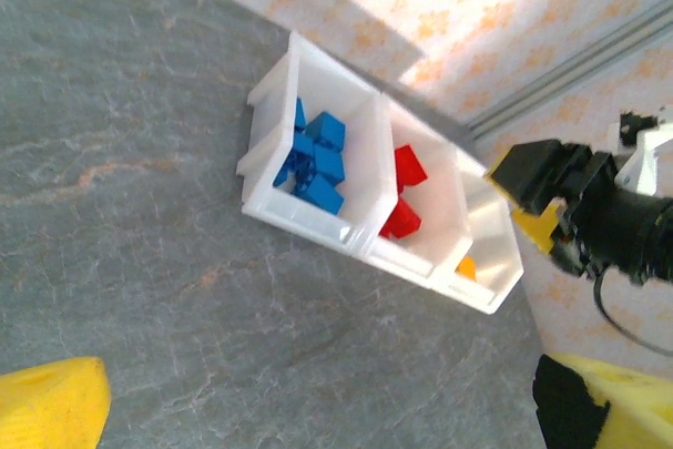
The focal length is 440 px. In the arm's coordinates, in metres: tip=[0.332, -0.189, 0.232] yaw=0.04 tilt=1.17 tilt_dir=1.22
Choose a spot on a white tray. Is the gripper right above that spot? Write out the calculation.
White tray: at (296, 221)
Going straight down, the gripper lands at: (52, 445)
Error right in the picture ≈ 0.132 m
Error up in the picture ≈ 0.177 m
Picture right, in the arm's axes = (cos(yaw), sin(yaw)) = (cos(0.04), sin(0.04)) = (0.999, 0.040)
Picture up, in the arm's axes = (-sin(yaw), cos(yaw)) = (-0.040, 0.999)
Move = error right × picture right + error up × picture up = 0.132 × (0.999, 0.040) + 0.177 × (-0.040, 0.999) = (0.125, 0.182) m
New position = tip + move = (0.332, -0.189) + (0.125, 0.182) = (0.457, -0.007) m
Distance to move = √(0.125² + 0.182²) = 0.221 m
Lined up (within 0.02 m)? 0.221 ≥ 0.02, so no
